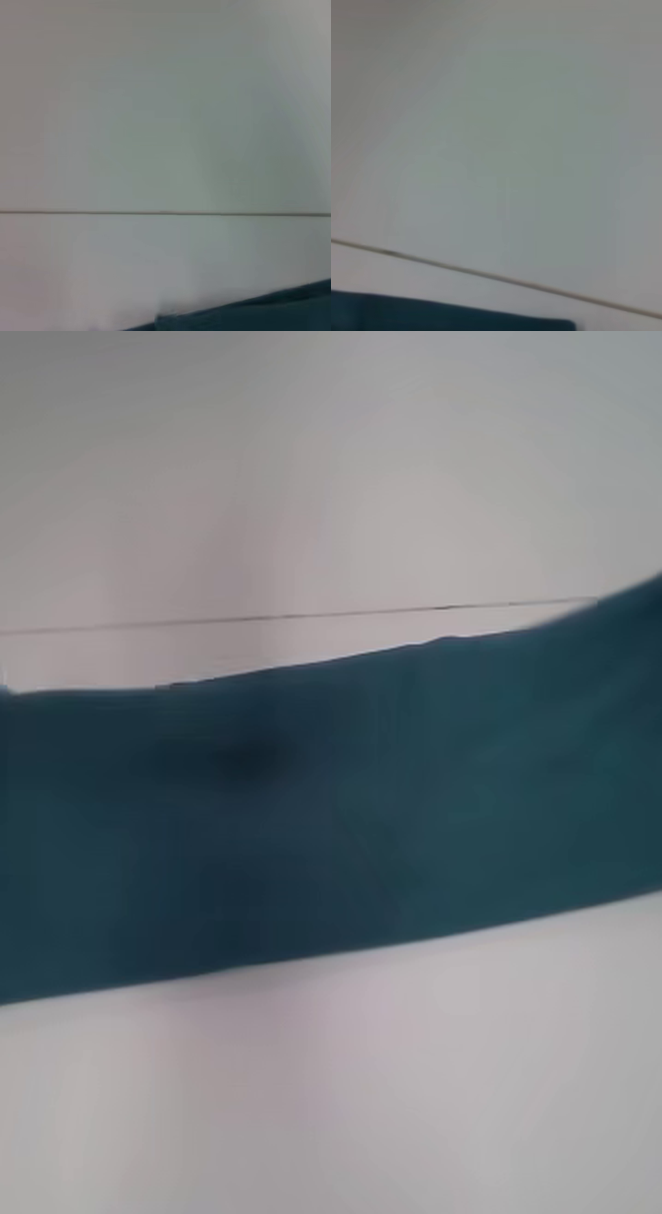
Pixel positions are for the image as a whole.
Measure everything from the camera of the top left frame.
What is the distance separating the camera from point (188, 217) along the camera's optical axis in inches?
13.49

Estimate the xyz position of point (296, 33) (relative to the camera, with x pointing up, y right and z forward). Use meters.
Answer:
(0.179, 0.177, 0.573)

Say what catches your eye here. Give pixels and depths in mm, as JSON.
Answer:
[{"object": "shirt", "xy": [314, 310], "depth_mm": 318}]

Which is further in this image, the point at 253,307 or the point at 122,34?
the point at 122,34

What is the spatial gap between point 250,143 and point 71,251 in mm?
209

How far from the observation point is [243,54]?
51.0 centimetres

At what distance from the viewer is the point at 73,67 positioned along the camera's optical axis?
41.8cm

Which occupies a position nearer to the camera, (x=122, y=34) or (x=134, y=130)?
(x=134, y=130)

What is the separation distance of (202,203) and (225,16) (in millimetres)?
303

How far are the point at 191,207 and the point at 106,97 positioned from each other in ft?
0.453

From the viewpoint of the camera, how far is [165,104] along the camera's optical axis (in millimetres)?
420

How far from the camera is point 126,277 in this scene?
298mm

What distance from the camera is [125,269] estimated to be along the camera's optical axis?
0.302 meters

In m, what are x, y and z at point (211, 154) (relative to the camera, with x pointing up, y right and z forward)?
(0.011, 0.043, 0.394)

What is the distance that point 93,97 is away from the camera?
39.9cm

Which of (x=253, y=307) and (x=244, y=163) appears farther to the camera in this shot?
(x=244, y=163)

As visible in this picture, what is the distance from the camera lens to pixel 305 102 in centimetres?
48.3

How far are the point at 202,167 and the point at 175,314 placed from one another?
0.138 metres
